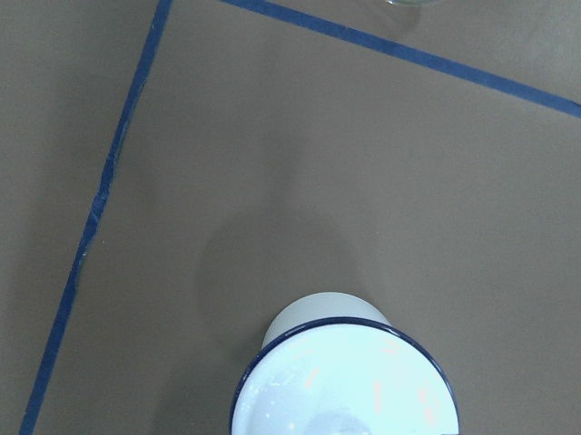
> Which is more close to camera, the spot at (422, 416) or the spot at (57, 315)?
the spot at (422, 416)
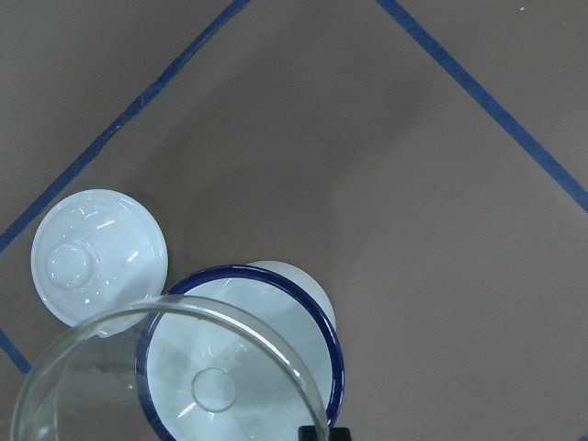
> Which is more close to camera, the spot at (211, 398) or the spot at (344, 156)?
the spot at (211, 398)
